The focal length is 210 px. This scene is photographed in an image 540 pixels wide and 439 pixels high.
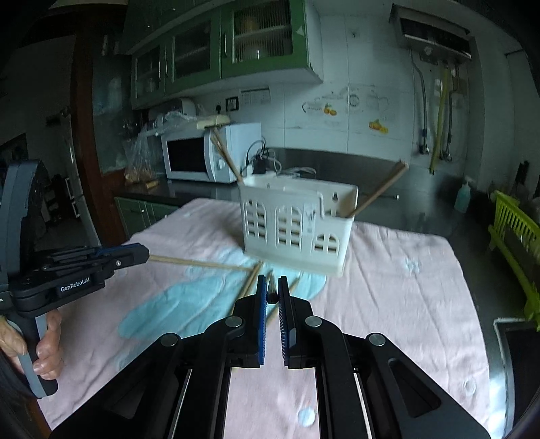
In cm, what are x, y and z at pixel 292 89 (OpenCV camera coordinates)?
(11.8, -70.8, 87.6)

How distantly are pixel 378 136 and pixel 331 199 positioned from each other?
753 millimetres

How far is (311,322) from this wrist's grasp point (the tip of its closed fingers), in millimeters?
56

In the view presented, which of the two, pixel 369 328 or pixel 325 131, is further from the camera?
pixel 325 131

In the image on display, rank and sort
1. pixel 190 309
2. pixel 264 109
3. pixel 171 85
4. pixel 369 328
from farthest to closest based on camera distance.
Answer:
pixel 264 109, pixel 171 85, pixel 190 309, pixel 369 328

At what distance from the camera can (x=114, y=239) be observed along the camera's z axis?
1114 mm

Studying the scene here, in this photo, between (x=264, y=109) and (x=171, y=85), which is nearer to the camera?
(x=171, y=85)

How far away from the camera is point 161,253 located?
0.41 m

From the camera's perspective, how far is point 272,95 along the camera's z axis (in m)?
0.93

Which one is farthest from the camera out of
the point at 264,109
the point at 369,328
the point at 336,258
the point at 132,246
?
the point at 264,109

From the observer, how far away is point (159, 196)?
820 millimetres

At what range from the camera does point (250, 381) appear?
18.9cm

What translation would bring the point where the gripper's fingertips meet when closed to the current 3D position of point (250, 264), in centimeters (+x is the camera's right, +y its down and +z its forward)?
(-3.6, 2.8, 24.9)

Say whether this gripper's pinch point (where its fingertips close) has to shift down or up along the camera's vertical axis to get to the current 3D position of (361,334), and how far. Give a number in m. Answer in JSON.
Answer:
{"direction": "down", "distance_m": 0.104}

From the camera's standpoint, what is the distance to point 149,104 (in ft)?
3.02

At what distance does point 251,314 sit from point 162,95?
1.18 metres

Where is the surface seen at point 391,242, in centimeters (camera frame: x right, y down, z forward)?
(28.1, 3.1, 41.8)

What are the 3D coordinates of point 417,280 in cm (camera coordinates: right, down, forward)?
(27.7, 9.4, 30.7)

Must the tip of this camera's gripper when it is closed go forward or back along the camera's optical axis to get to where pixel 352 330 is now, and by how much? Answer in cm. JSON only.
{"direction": "forward", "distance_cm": 11.2}

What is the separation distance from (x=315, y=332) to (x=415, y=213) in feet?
2.42

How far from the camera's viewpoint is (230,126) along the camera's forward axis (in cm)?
74.8

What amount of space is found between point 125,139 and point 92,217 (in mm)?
588

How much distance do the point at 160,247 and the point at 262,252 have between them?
0.784ft

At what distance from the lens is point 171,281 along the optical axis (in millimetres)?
335

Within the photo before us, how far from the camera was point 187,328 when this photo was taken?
9.96 inches

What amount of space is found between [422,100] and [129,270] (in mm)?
1249
